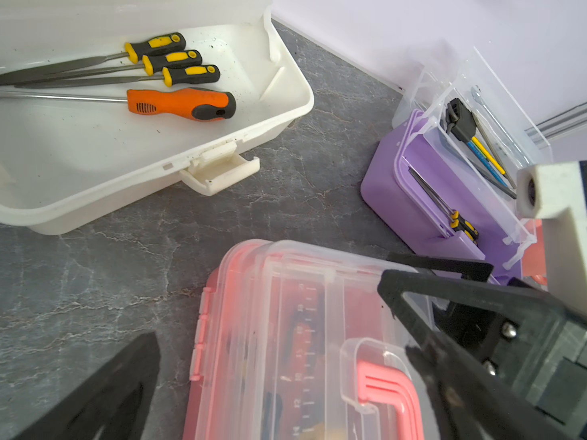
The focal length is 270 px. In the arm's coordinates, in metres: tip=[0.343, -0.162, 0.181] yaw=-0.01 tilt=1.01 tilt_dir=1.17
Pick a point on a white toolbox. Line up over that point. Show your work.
White toolbox: at (49, 163)
Where the gripper would land: (182, 336)
Gap right in the image ≈ -0.120 m
Gap up in the image ≈ 0.119 m
Image right, in the arm's axes = (cos(yaw), sin(yaw)) = (cos(-0.01), sin(-0.01)) = (1.000, -0.010)
Image up, in the arm's axes = (-sin(yaw), cos(yaw)) = (0.010, 1.000)
Move = gap right × image right + gap up × image up = -0.120 × (1.000, -0.010) + 0.119 × (0.010, 1.000) = (-0.119, 0.120) m
New position = tip + move = (0.343, -0.162) + (-0.119, 0.120) = (0.224, -0.042) m
Distance to move = √((-0.119)² + 0.120²) = 0.169 m
Lined up before the move (within 0.02 m)? 0.169 ≥ 0.02, so no
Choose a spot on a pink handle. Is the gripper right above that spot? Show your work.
Pink handle: at (386, 385)
Where the gripper would land: (182, 336)
Gap right in the image ≈ 0.097 m
Gap up in the image ≈ -0.024 m
Image right, in the arm's axes = (cos(yaw), sin(yaw)) = (cos(-0.01), sin(-0.01)) = (1.000, -0.010)
Image up, in the arm's axes = (-sin(yaw), cos(yaw)) = (0.010, 1.000)
Move = gap right × image right + gap up × image up = 0.097 × (1.000, -0.010) + (-0.024) × (0.010, 1.000) = (0.097, -0.025) m
New position = tip + move = (0.343, -0.162) + (0.097, -0.025) = (0.440, -0.187) m
Distance to move = √(0.097² + (-0.025)²) = 0.100 m
Lined up (within 0.02 m)? 0.100 ≥ 0.02, so no
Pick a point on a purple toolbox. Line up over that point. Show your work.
Purple toolbox: at (394, 195)
Where the gripper would land: (182, 336)
Gap right in the image ≈ 0.223 m
Gap up in the image ≈ 0.147 m
Image right, in the arm's axes = (cos(yaw), sin(yaw)) = (cos(-0.01), sin(-0.01)) = (1.000, -0.010)
Image up, in the arm's axes = (-sin(yaw), cos(yaw)) = (0.010, 1.000)
Move = gap right × image right + gap up × image up = 0.223 × (1.000, -0.010) + 0.147 × (0.010, 1.000) = (0.224, 0.145) m
New position = tip + move = (0.343, -0.162) + (0.224, 0.145) = (0.567, -0.017) m
Distance to move = √(0.224² + 0.145²) = 0.267 m
Lined up before the move (within 0.02 m)? 0.267 ≥ 0.02, so no
